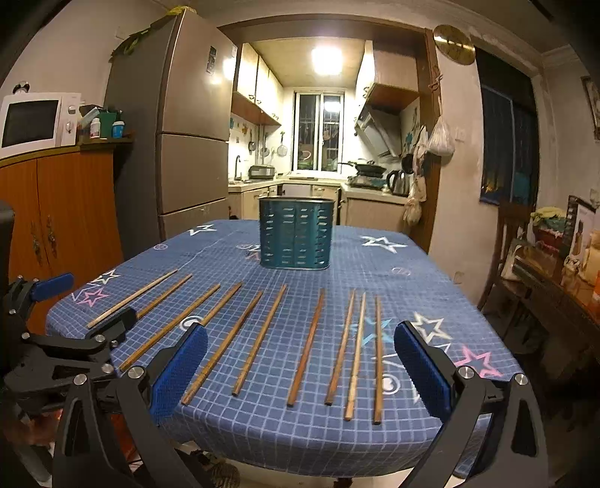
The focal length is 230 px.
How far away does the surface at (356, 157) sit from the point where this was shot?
317.0 centimeters
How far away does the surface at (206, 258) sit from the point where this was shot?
51.1 centimeters
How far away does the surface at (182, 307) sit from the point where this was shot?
31.9 centimeters
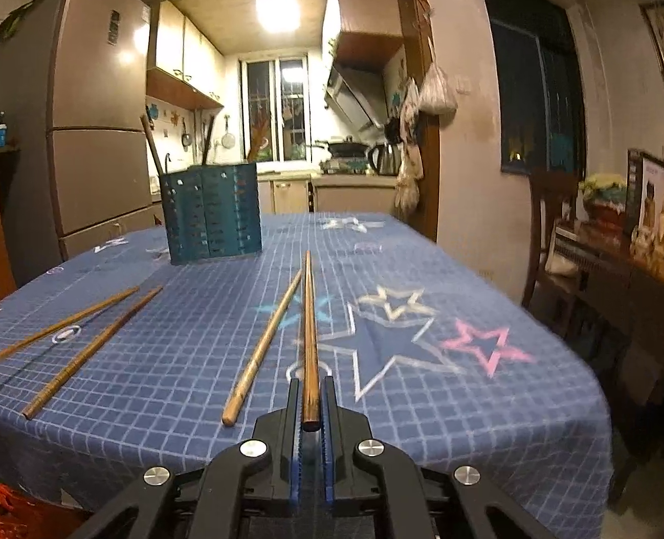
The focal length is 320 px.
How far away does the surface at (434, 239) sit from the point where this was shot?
148.1 centimeters
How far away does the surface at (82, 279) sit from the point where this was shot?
39.5 centimeters
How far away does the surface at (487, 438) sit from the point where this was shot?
12.8 centimeters
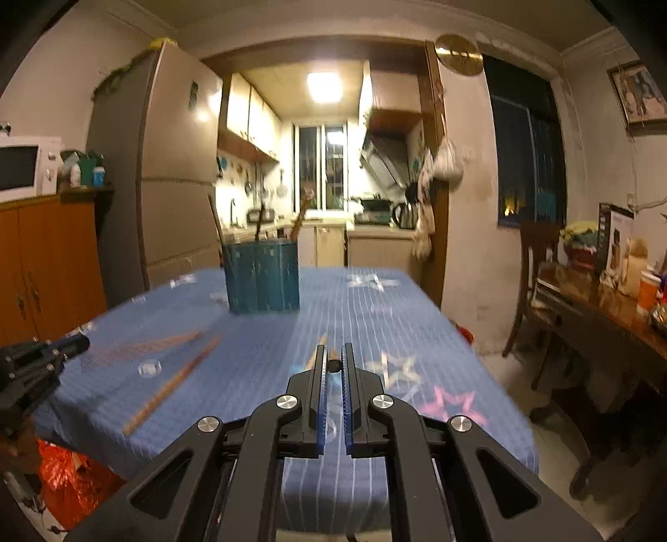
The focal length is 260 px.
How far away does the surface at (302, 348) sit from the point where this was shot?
35.9 centimeters
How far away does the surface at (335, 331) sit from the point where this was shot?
40.9 centimeters
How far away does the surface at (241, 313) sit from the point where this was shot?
48.4 centimeters
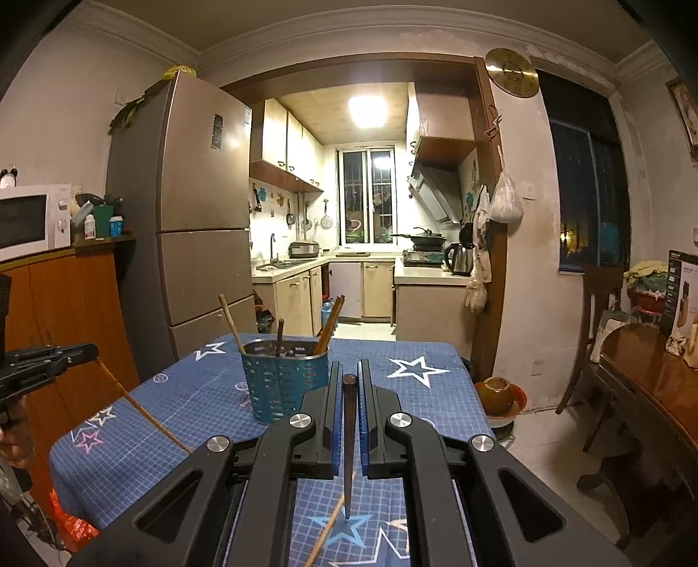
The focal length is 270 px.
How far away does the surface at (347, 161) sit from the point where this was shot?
334.7 centimeters
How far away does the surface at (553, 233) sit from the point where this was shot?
109.7 centimeters
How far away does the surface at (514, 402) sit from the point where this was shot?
112.8 centimeters
